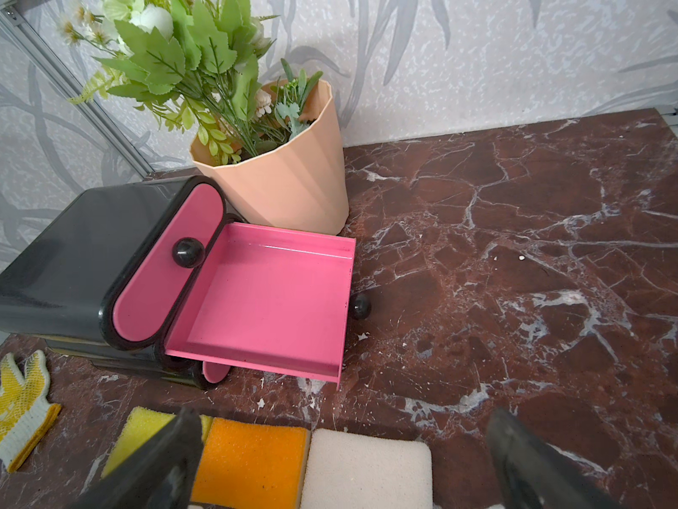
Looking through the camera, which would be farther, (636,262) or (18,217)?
(18,217)

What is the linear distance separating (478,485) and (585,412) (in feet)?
0.378

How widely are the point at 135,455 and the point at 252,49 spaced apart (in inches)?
14.49

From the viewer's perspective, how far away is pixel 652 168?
380mm

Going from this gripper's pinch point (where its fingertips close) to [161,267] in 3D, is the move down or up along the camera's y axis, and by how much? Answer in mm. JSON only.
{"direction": "up", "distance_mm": 39}

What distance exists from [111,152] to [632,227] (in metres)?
1.091

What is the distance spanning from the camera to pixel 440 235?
1.355 ft

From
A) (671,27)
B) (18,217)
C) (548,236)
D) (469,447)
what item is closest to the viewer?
(469,447)

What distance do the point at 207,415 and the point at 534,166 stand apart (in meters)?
0.566

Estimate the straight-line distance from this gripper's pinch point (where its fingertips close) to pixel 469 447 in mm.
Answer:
237

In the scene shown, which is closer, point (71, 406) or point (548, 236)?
point (548, 236)

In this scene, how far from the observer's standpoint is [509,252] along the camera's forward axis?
0.367 meters

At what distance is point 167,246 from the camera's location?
0.289 meters

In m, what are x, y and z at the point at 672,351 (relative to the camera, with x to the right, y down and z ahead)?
(0.312, 0.084, 0.262)

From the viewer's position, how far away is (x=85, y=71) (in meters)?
0.661

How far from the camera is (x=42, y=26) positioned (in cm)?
60.4

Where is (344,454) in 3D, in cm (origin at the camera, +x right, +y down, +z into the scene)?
(0.5, 17.3, 26.5)

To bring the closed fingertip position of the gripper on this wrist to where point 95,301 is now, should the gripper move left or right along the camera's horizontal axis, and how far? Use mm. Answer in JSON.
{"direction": "left", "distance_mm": 207}

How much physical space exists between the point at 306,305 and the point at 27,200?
71.6 cm

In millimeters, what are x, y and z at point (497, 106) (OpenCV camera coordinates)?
(291, -254, 524)

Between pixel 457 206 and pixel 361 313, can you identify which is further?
pixel 457 206

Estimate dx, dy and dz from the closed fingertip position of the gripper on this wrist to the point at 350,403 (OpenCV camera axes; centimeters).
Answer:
(1.2, 10.2, 21.9)

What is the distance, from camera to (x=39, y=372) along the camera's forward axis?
0.463 m

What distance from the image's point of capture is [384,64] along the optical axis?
0.518 meters

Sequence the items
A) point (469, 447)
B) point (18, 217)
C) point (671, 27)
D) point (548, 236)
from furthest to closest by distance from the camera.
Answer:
point (18, 217) > point (671, 27) > point (548, 236) > point (469, 447)

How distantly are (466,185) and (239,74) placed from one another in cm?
35.3

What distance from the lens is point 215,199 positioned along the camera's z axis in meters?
0.350
